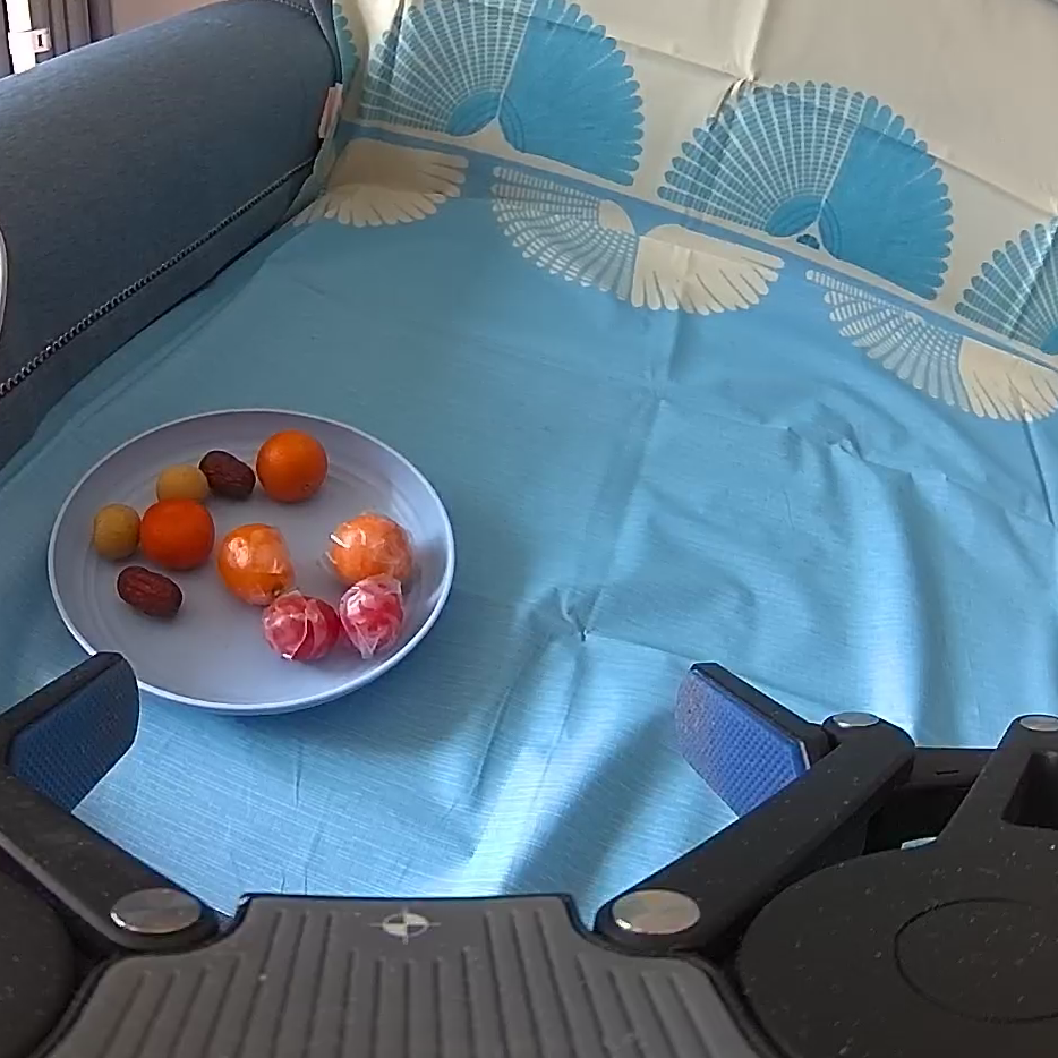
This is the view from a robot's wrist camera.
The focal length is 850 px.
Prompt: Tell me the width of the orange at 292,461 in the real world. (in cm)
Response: approximately 3.8cm

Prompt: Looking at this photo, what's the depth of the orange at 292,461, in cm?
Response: approximately 44.9cm

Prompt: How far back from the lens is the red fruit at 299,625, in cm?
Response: approximately 37.2cm

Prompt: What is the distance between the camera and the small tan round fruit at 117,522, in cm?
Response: approximately 41.1cm

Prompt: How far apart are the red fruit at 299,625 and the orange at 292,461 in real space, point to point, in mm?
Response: approximately 107mm

